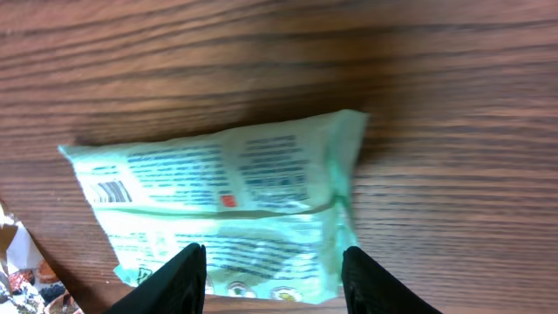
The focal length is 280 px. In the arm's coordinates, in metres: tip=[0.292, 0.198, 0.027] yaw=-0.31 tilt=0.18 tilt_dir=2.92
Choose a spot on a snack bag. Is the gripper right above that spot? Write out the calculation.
Snack bag: pixel (239, 190)
Where the gripper would land: (284, 224)
Offset right in the image ≈ -0.019 m
Offset up in the image ≈ 0.012 m
Image right, in the arm's axes = (cos(yaw), sin(yaw)) = (cos(-0.31), sin(-0.31)) = (0.952, -0.305)
Image up, in the arm's axes = (-sin(yaw), cos(yaw)) = (0.305, 0.952)
Move = offset right × image right + offset up × image up = -0.019 × (0.952, -0.305) + 0.012 × (0.305, 0.952) = (-0.014, 0.017) m
New position = tip + move = (0.292, 0.198) + (-0.014, 0.017) = (0.278, 0.215) m
Length of the move = √((-0.014)² + 0.017²) = 0.022 m
Lined up (within 0.02 m)? 0.022 ≥ 0.02, so no
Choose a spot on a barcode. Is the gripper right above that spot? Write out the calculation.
Barcode: pixel (111, 193)
Where the gripper would land: (284, 224)
Offset right in the image ≈ -0.082 m
Offset up in the image ≈ 0.001 m
Image right, in the arm's axes = (cos(yaw), sin(yaw)) = (cos(-0.31), sin(-0.31)) = (0.952, -0.305)
Image up, in the arm's axes = (-sin(yaw), cos(yaw)) = (0.305, 0.952)
Move = offset right × image right + offset up × image up = -0.082 × (0.952, -0.305) + 0.001 × (0.305, 0.952) = (-0.078, 0.026) m
New position = tip + move = (0.292, 0.198) + (-0.078, 0.026) = (0.214, 0.224) m
Length of the move = √((-0.078)² + 0.026²) = 0.082 m
Lined up (within 0.02 m)? 0.082 ≥ 0.02, so no
